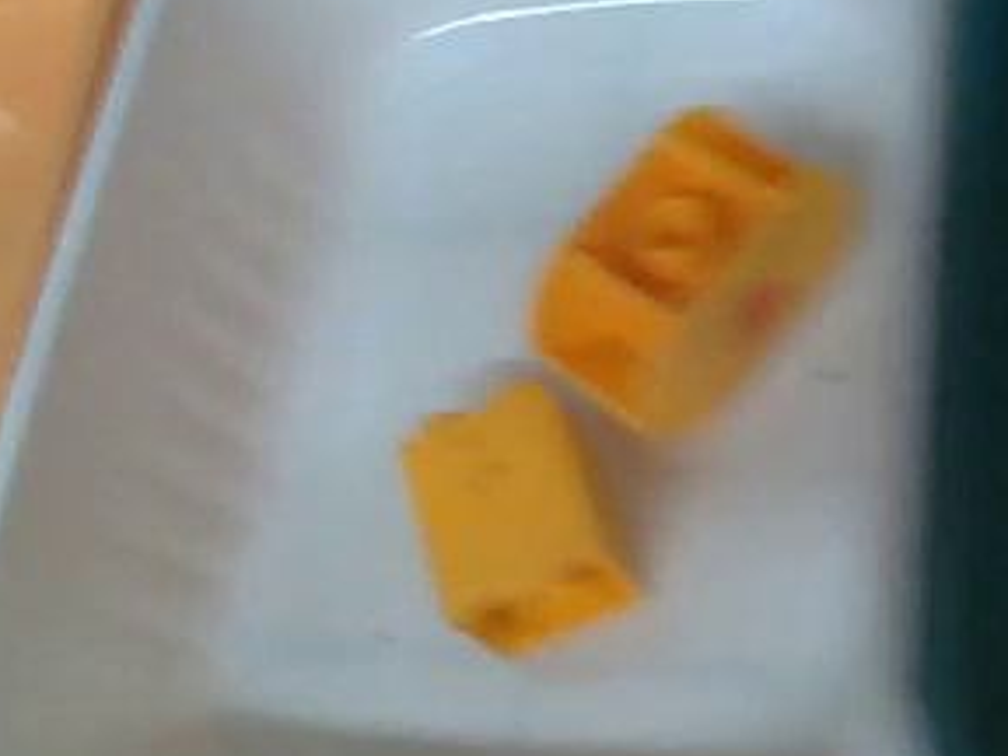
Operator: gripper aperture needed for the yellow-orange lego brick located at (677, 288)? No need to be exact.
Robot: It's about 6 cm across.
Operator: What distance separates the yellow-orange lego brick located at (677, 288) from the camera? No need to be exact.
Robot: It's about 26 cm away.
